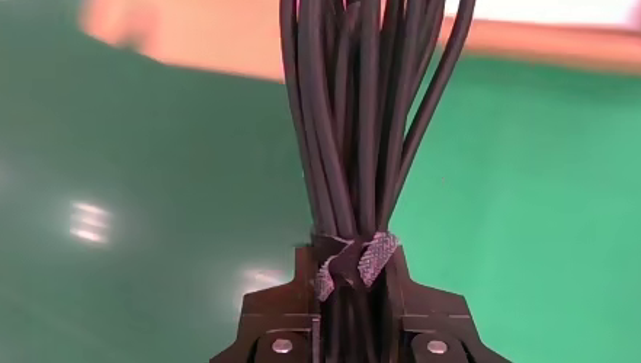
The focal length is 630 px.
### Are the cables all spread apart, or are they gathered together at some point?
They are gathered together near the gripper's jaws and fan out a little above that.

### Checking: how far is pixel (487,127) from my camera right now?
37.9 centimetres

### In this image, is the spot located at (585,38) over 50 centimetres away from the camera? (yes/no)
No

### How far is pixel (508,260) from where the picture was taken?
37.2 centimetres

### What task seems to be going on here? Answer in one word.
Bundling

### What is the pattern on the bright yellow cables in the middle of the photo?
The cables in the middle aren't bright yellow; they are plain and dark, close to black.

